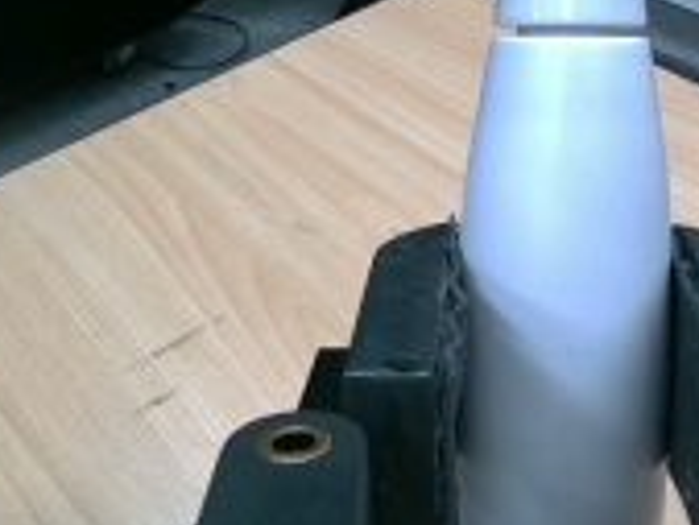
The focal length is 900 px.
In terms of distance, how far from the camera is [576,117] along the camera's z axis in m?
0.086

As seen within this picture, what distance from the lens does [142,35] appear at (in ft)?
5.147

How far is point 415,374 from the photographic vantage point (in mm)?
74

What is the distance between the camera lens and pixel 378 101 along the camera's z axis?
1.486ft

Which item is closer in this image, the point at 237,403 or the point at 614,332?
the point at 614,332

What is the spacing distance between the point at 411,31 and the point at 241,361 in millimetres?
241

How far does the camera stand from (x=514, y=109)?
0.088m

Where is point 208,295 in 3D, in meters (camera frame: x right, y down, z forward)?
(-0.054, 0.013, 0.369)

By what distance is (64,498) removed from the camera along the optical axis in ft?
1.019

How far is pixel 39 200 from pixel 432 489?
15.06 inches

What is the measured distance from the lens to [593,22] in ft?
0.281

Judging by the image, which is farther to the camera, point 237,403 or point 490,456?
point 237,403

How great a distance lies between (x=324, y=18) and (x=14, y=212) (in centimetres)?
139.0

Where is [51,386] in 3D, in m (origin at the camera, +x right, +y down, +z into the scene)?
(-0.106, 0.045, 0.347)

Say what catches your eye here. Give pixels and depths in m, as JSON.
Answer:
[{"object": "white handle", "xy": [560, 369], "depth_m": 0.088}]

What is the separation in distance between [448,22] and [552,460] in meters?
0.441

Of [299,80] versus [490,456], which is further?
[299,80]

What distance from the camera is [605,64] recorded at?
86 millimetres
